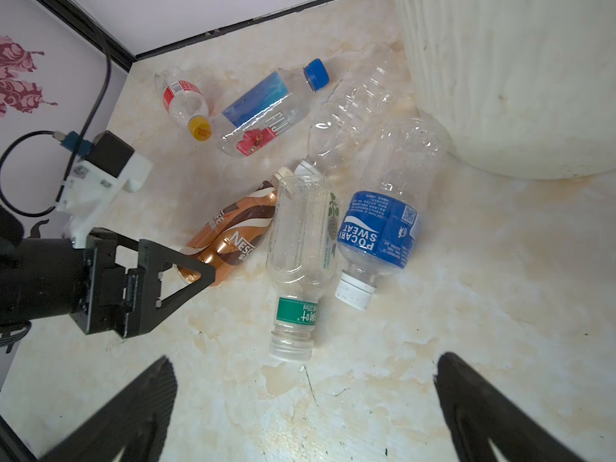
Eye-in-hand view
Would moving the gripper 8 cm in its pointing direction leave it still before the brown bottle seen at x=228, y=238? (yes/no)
Yes.

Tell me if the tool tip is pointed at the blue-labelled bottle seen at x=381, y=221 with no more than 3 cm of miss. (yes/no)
No.

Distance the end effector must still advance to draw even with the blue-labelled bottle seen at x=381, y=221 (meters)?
Roughly 0.135 m.

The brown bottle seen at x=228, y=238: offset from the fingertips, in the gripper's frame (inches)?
It's 3.5 in left, 2.5 in down and 7.7 in forward.

